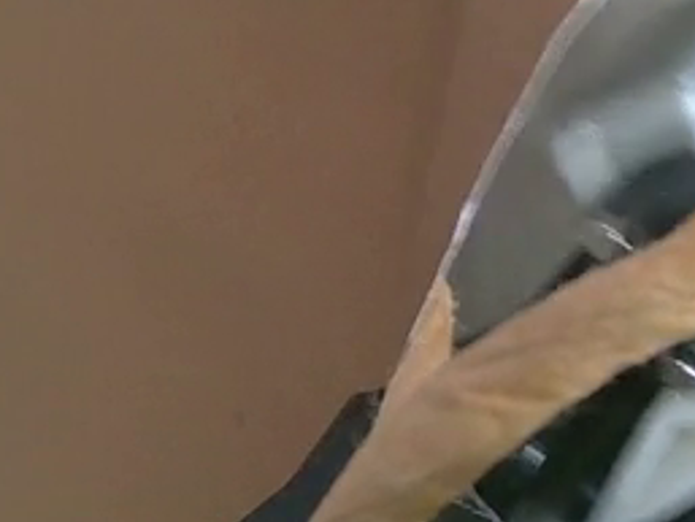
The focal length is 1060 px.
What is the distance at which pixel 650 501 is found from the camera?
0.150m

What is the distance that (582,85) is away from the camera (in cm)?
13.3

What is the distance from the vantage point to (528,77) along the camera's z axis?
0.445ft

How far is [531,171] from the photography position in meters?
0.138

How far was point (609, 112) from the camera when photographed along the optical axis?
12.8cm

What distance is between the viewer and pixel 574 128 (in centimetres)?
13.2

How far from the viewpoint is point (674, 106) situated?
121 millimetres

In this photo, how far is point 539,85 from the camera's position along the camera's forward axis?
135mm
